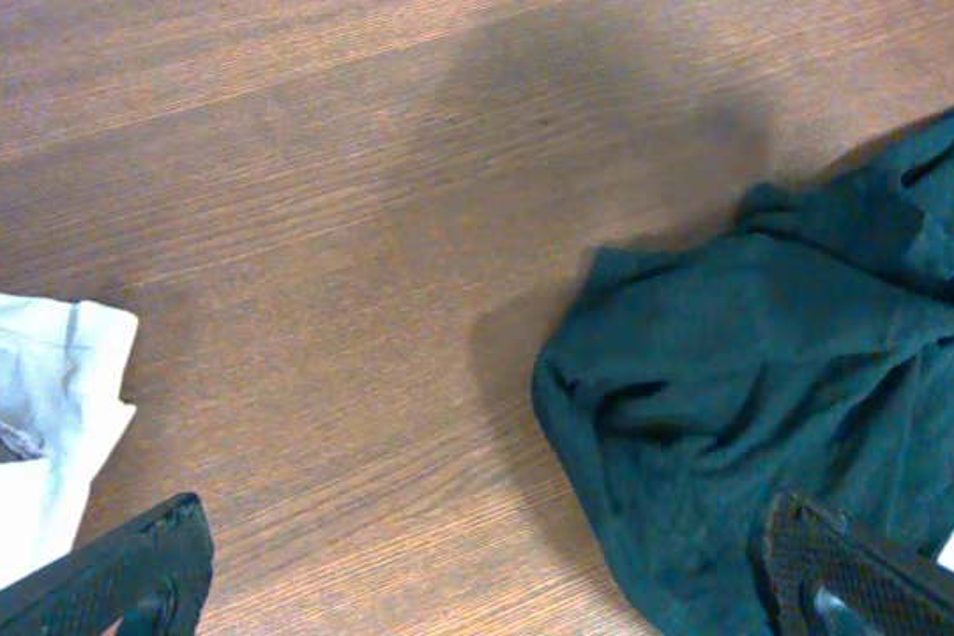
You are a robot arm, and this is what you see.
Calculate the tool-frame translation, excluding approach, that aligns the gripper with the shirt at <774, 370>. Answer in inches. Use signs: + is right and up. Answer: +6.6, -4.1
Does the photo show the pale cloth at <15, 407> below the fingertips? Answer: no
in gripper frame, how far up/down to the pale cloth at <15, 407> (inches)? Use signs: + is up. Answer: -3.4
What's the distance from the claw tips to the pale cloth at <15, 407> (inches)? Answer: 11.6
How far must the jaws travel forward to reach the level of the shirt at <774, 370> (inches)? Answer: 8.7
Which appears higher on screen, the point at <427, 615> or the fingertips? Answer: the fingertips
